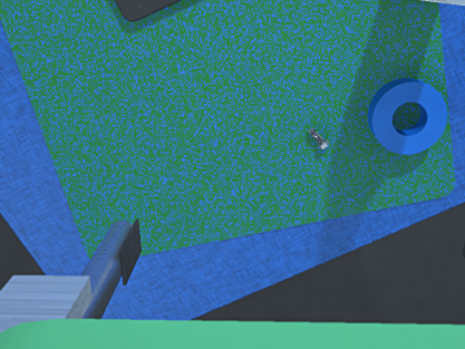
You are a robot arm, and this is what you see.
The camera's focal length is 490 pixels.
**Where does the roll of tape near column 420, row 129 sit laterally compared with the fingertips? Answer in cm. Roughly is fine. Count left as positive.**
-13

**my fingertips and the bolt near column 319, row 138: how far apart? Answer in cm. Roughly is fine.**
31

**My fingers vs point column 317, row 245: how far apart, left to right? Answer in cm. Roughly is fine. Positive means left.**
-4

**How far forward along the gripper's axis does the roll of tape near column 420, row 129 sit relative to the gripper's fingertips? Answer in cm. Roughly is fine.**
29

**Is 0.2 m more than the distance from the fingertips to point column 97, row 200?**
No.

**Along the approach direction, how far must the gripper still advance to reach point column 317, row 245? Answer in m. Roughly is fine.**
0.30

